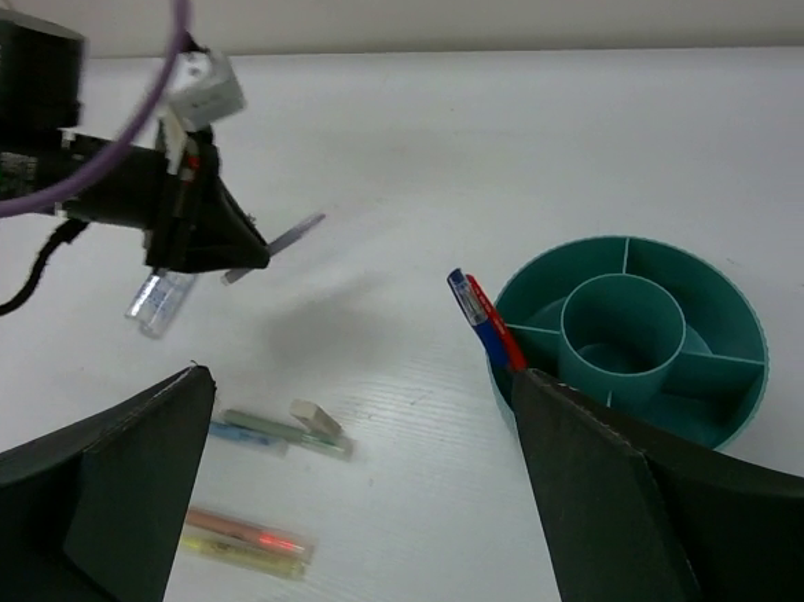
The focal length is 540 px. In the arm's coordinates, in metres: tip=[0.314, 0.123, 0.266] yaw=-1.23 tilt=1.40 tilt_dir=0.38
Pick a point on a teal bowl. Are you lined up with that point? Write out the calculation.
Teal bowl: at (613, 347)
Going straight down, the gripper lands at: (469, 526)
Offset right in the picture ≈ 0.113 m
Offset up in the picture ≈ 0.106 m
Picture right, in the arm's axes = (cos(yaw), sin(yaw)) = (cos(-1.23), sin(-1.23)) = (0.334, -0.942)
Picture up, in the arm's axes = (-sin(yaw), cos(yaw)) = (0.942, 0.334)
Move = offset right × picture right + offset up × picture up = 0.113 × (0.334, -0.942) + 0.106 × (0.942, 0.334) = (0.138, -0.071) m
Goal = tip + move = (0.314, 0.123) + (0.138, -0.071) = (0.452, 0.052) m
Length of the move = √(0.138² + (-0.071)²) = 0.155 m
Lined up (within 0.02 m)? 0.155 ≥ 0.02, so no
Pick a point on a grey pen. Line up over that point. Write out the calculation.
Grey pen: at (237, 272)
Going straight down, the gripper lands at: (469, 526)
Offset right in the picture ≈ -0.171 m
Offset up in the picture ≈ 0.203 m
Picture right, in the arm's axes = (cos(yaw), sin(yaw)) = (cos(-1.23), sin(-1.23)) = (0.334, -0.942)
Picture up, in the arm's axes = (-sin(yaw), cos(yaw)) = (0.942, 0.334)
Move = offset right × picture right + offset up × picture up = -0.171 × (0.334, -0.942) + 0.203 × (0.942, 0.334) = (0.134, 0.229) m
Goal = tip + move = (0.314, 0.123) + (0.134, 0.229) = (0.448, 0.352) m
Length of the move = √(0.134² + 0.229²) = 0.265 m
Lined up to begin with (within 0.02 m)? 0.265 ≥ 0.02, so no
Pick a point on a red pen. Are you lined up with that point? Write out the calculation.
Red pen: at (518, 353)
Going straight down, the gripper lands at: (469, 526)
Offset right in the picture ≈ 0.047 m
Offset up in the picture ≈ 0.083 m
Picture right, in the arm's axes = (cos(yaw), sin(yaw)) = (cos(-1.23), sin(-1.23)) = (0.334, -0.942)
Picture up, in the arm's axes = (-sin(yaw), cos(yaw)) = (0.942, 0.334)
Move = offset right × picture right + offset up × picture up = 0.047 × (0.334, -0.942) + 0.083 × (0.942, 0.334) = (0.094, -0.017) m
Goal = tip + move = (0.314, 0.123) + (0.094, -0.017) = (0.408, 0.106) m
Length of the move = √(0.094² + (-0.017)²) = 0.096 m
Lined up (within 0.02 m)? 0.096 ≥ 0.02, so no
